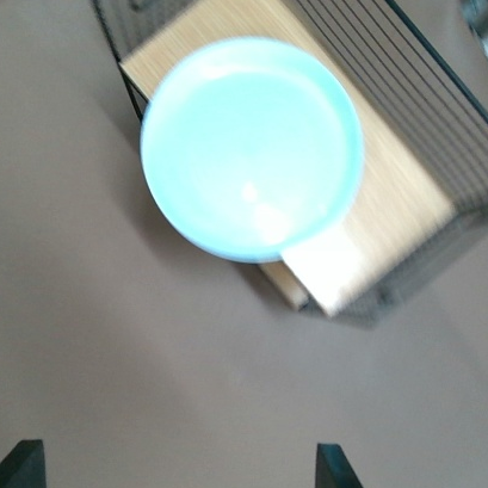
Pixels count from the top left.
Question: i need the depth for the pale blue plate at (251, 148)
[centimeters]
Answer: 39.0 centimeters.

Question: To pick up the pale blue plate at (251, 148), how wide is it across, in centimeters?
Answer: 18.2 centimeters.

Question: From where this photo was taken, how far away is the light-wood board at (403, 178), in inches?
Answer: 16.2 inches.

